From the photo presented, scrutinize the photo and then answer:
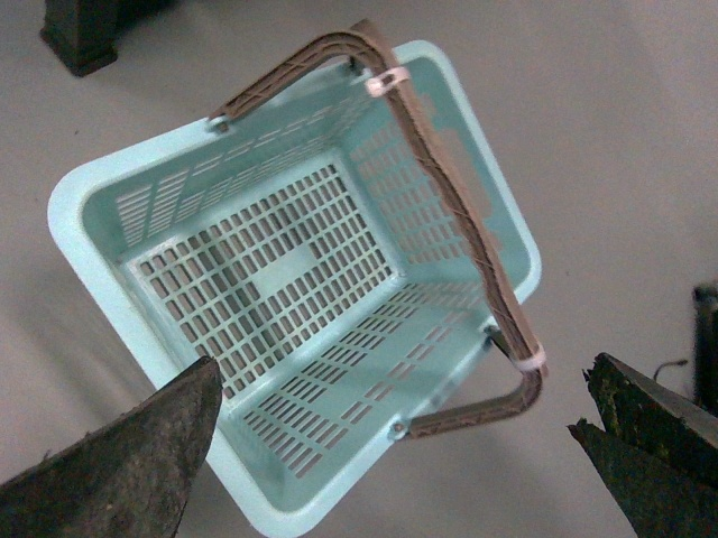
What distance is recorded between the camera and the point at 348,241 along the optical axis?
1.897ft

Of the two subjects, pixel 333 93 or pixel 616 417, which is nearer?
pixel 616 417

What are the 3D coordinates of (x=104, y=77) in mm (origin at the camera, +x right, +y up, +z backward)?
(-251, 195, -438)

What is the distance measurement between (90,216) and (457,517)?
586 millimetres

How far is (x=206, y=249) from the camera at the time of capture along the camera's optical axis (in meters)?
0.484

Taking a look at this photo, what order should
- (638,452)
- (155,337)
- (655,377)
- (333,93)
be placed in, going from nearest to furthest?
(638,452), (155,337), (333,93), (655,377)

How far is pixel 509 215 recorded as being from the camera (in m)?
0.474

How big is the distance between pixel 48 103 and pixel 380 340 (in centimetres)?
40.1

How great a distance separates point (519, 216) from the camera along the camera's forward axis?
0.479 m

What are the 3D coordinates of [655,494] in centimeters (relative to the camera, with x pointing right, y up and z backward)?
(5.2, -3.9, -7.8)

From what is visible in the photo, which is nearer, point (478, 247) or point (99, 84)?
point (478, 247)

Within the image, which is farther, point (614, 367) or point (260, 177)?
point (260, 177)

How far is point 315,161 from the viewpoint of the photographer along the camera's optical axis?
0.556 meters

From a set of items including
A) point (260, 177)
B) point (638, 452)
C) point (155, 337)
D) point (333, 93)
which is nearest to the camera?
point (638, 452)

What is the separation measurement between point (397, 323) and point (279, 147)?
9.12 inches

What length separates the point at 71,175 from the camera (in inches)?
10.12

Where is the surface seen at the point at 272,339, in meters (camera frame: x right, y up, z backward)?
(-0.099, -0.073, -0.512)

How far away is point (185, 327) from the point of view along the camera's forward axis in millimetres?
469

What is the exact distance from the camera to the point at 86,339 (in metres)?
0.420

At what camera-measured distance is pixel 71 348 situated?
41.2 centimetres

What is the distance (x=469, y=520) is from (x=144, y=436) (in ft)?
2.174

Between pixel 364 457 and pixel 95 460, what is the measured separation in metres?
0.292

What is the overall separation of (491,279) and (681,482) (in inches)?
8.30
